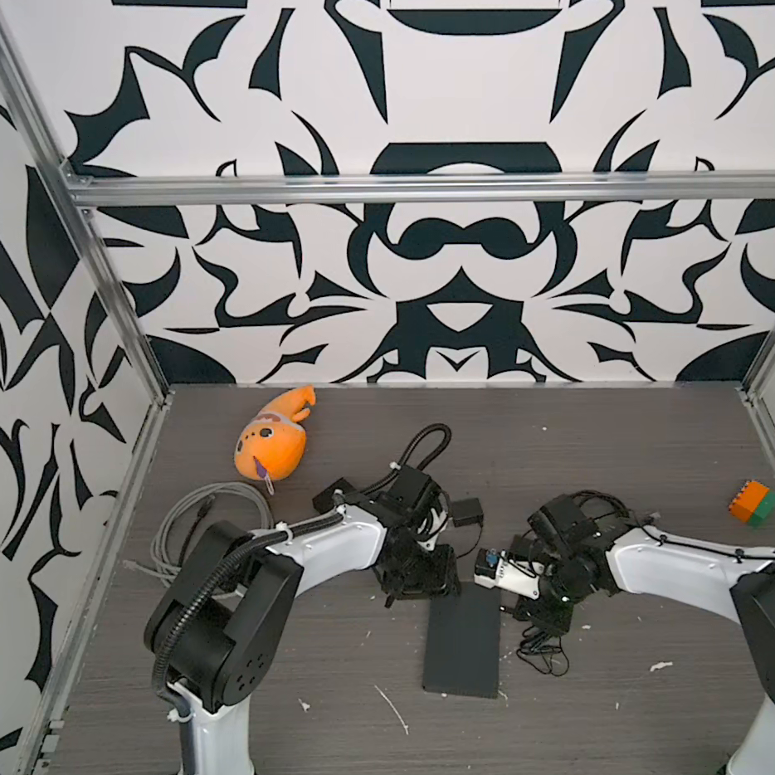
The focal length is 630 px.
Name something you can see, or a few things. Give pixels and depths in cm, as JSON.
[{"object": "loose black cable", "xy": [207, 500], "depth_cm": 105.2}, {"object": "orange plush toy", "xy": [270, 446], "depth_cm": 103.7}]
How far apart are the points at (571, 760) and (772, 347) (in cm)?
84.8
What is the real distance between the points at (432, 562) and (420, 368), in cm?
51.4
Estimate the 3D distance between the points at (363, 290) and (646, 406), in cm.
60.4
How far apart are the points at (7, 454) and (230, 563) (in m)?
0.498
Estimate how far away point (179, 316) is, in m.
1.154
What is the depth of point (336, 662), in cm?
89.1
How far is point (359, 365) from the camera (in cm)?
126.1
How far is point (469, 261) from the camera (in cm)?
108.5
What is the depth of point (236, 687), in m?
0.515
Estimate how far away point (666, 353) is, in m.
1.244
